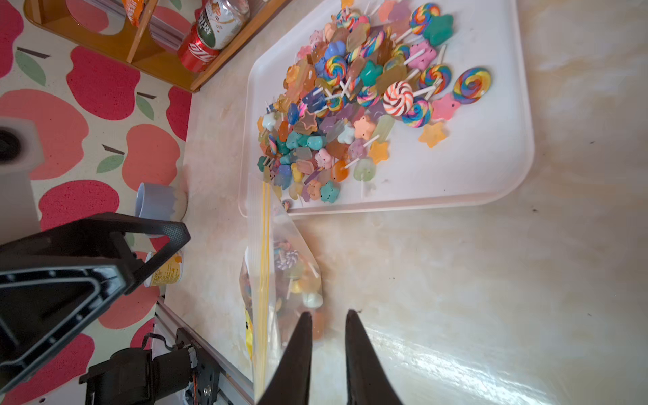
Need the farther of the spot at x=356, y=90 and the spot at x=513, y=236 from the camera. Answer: The spot at x=356, y=90, I'd say.
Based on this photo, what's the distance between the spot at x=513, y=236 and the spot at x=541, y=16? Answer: Estimated: 0.145 m.
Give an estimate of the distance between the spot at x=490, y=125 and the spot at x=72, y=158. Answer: The distance is about 0.819 m.
